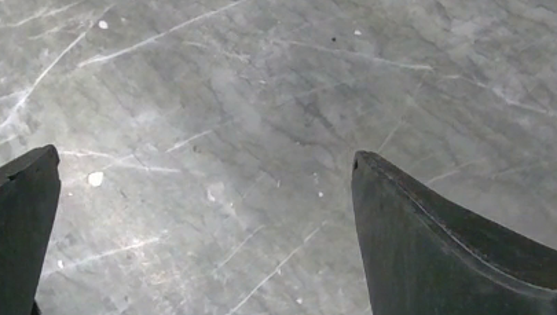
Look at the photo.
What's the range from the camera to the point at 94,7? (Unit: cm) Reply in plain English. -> Approximately 39.8 cm.
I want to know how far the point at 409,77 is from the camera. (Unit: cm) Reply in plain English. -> Roughly 33.5 cm from the viewpoint.
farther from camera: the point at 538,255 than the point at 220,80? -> nope
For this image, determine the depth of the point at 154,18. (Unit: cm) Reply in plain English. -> Estimated at 38.4 cm.
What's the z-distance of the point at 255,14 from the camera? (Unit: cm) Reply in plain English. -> Roughly 36.6 cm from the viewpoint.
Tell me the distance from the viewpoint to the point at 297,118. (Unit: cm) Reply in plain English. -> Roughly 34.4 cm from the viewpoint.
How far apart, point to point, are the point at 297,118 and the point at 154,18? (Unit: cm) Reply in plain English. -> Straight line: 12.2 cm.
